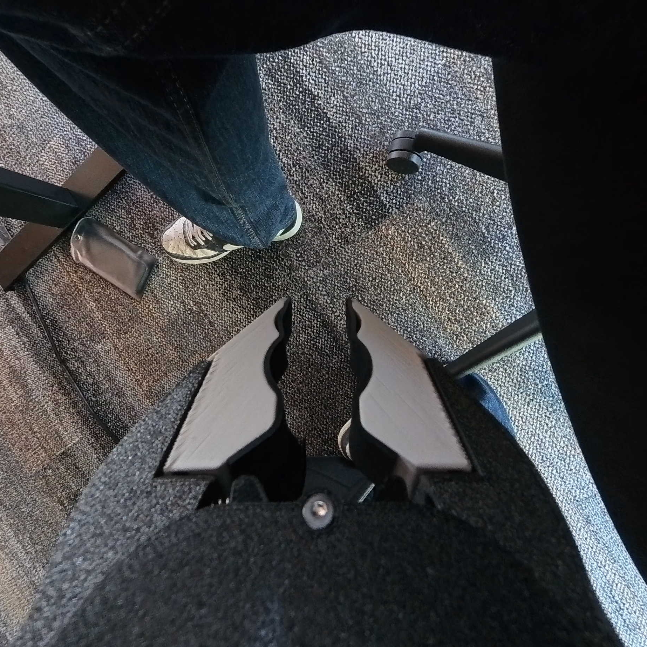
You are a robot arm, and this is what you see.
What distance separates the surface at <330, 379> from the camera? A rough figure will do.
I'd say 60 centimeters.
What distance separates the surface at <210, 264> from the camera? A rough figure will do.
I'd say 62 centimeters.
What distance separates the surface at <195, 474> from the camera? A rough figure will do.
I'd say 6 centimeters.
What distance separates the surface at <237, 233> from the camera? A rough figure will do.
I'd say 43 centimeters.
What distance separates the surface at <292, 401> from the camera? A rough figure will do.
I'd say 62 centimeters.
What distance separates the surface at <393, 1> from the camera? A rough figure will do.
I'd say 12 centimeters.
